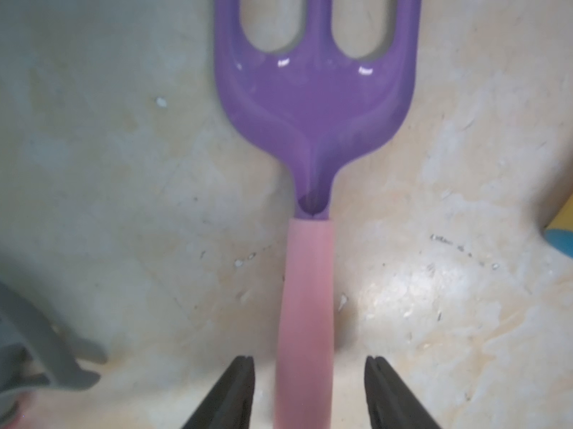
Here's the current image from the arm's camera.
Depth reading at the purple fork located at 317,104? ~89 millimetres.
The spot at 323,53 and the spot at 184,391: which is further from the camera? The spot at 184,391.
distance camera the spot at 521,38 ~87 millimetres.
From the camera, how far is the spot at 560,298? ~100 millimetres.
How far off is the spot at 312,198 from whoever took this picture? ~92 millimetres.
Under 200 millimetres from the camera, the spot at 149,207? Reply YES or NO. YES.
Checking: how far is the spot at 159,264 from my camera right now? ~101 millimetres.
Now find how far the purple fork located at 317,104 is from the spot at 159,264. ~86 millimetres.
